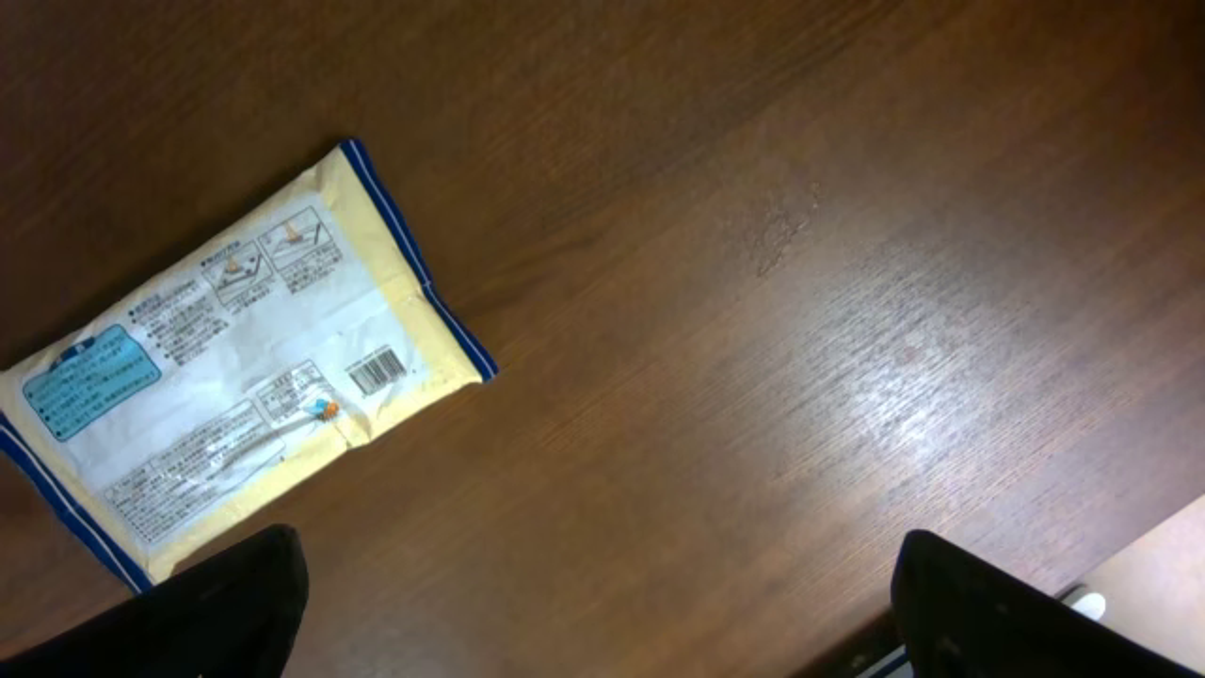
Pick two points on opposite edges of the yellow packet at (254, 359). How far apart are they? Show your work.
True size ≈ 22.3 cm
Opposite edges: (42, 490), (420, 258)
Size in the image = √((420 − 42)² + (490 − 258)²) = 444 px
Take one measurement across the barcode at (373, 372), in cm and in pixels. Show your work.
True size ≈ 2.4 cm
Opposite edges: (356, 383), (396, 359)
Size in the image = √((396 − 356)² + (383 − 359)²) = 47 px
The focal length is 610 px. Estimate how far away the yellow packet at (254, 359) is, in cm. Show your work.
Distance = focal length × true size / size in the image = 610 × 22.3 / 444 = 30.6 cm
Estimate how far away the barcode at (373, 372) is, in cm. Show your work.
Distance = focal length × true size / size in the image = 610 × 2.4 / 47 = 31.1 cm
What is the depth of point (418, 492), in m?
0.355
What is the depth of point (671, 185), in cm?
33.2
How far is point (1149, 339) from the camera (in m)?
0.375
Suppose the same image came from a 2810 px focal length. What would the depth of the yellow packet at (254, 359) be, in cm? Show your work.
Distance = focal length × true size / size in the image = 2810 × 22.3 / 444 = 141.1 cm
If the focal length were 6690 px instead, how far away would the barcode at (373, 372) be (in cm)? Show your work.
Distance = focal length × true size / size in the image = 6690 × 2.4 / 47 = 341.6 cm
